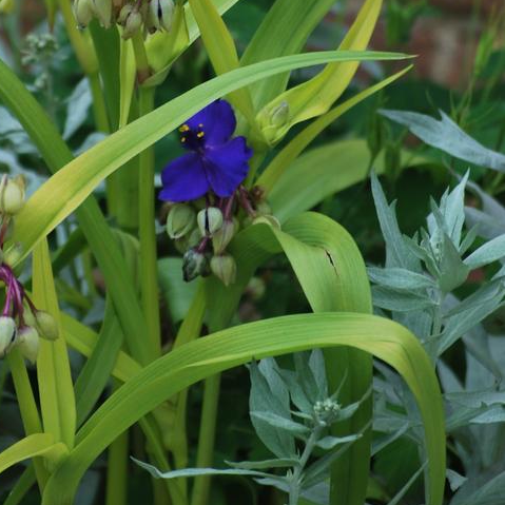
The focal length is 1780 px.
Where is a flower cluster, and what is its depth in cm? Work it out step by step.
Position in the image: (208, 187)
Edges: (204, 275), (214, 101)
Apparent size = sqrt((214 - 204)**2 + (275 - 101)**2) = 174 px
True size ~ 6.2 cm
Depth = focal length * true size / apparent size = 1780 * 6.2 / 174 = 63.4 cm
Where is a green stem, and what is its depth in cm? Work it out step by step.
Position in the image: (147, 235)
Edges: (142, 85), (154, 356)
Apparent size = sqrt((154 - 142)**2 + (356 - 85)**2) = 271 px
True size ~ 10.0 cm
Depth = focal length * true size / apparent size = 1780 * 10.0 / 271 = 65.7 cm
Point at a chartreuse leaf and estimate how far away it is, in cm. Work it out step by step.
Position in the image: (248, 351)
Edges: (82, 427), (432, 374)
Apparent size = sqrt((432 - 82)**2 + (427 - 374)**2) = 354 px
True size ~ 11.4 cm
Depth = focal length * true size / apparent size = 1780 * 11.4 / 354 = 57.3 cm
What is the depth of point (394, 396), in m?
0.638
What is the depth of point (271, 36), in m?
0.661
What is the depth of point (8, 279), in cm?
56.6
